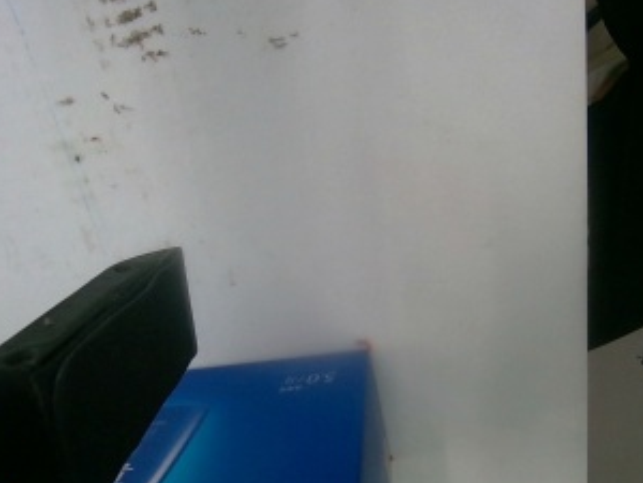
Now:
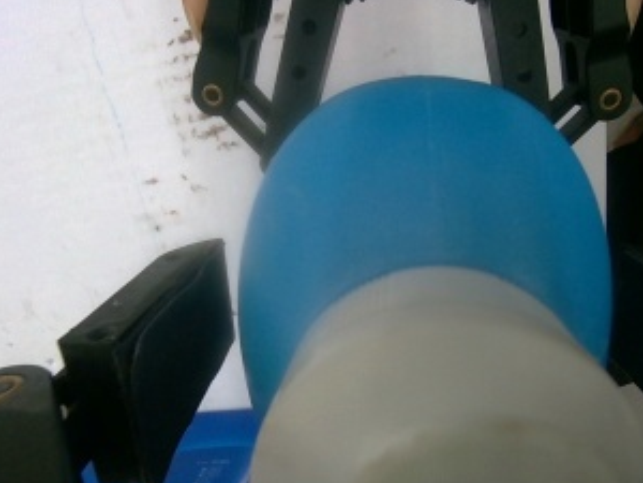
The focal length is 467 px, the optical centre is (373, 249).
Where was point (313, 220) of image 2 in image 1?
moved
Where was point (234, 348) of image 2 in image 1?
hidden
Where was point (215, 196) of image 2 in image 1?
[143, 118]
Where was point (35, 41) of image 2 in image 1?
out of view
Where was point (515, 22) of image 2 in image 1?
moved
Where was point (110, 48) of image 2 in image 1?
out of view
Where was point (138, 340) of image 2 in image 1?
on the gripper
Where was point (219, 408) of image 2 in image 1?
hidden
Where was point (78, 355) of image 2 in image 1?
on the gripper
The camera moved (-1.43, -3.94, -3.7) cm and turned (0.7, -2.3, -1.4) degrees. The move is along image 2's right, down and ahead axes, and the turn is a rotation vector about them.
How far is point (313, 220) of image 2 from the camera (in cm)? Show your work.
Match in image 1: it moved, so can't triangulate
Depth ≈ 8.7 cm
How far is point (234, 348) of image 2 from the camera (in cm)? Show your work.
Match in image 1: hidden, so can't triangulate
Depth ≈ 34.0 cm
